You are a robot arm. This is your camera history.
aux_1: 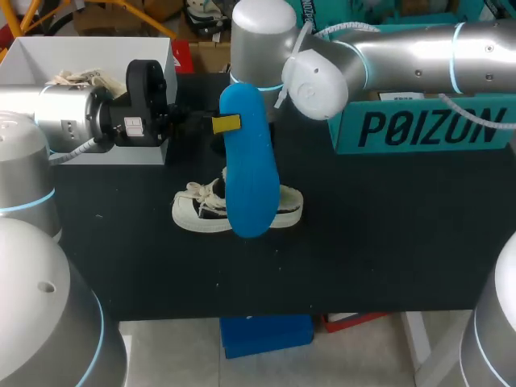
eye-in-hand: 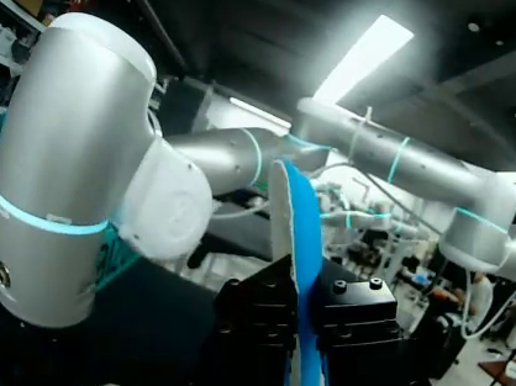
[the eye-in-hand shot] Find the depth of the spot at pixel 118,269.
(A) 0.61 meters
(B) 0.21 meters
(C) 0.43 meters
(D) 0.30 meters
A
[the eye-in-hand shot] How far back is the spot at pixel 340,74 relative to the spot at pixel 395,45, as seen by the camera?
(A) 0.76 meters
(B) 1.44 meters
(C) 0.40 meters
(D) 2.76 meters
A
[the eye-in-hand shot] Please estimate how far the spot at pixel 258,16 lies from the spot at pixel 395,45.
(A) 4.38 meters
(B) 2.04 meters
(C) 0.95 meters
B
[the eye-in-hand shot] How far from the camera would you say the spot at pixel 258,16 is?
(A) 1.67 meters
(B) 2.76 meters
B
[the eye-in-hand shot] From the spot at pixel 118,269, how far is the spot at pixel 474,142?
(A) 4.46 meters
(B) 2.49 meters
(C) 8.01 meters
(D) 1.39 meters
A
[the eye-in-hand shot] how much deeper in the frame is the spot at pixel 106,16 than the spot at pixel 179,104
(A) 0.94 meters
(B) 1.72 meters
A
